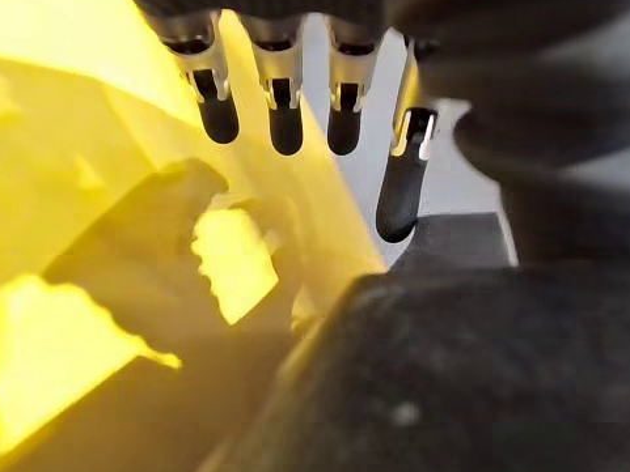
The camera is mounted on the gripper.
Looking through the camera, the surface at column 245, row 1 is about 0.077 m away.
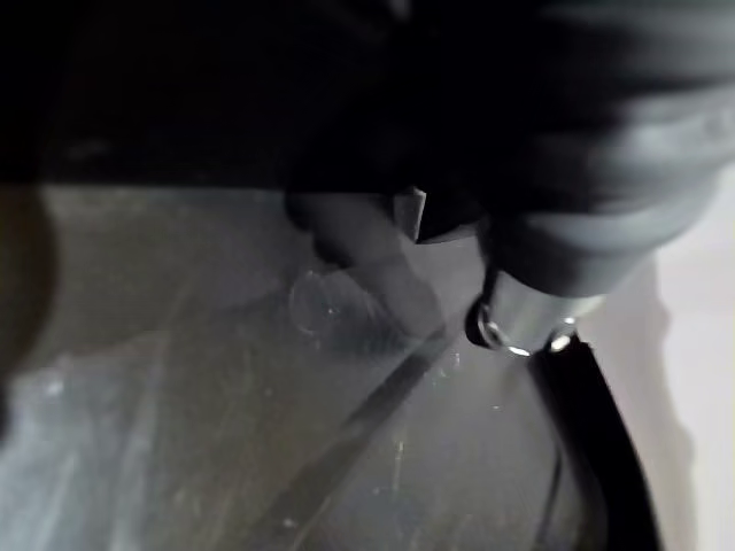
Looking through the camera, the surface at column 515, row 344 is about 0.119 m away.
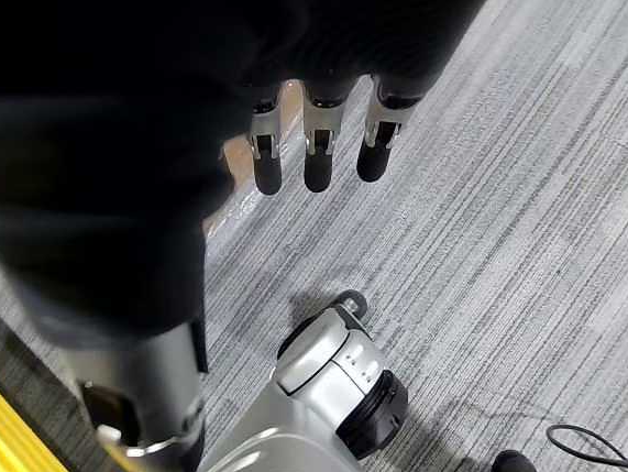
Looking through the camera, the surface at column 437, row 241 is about 0.595 m away.
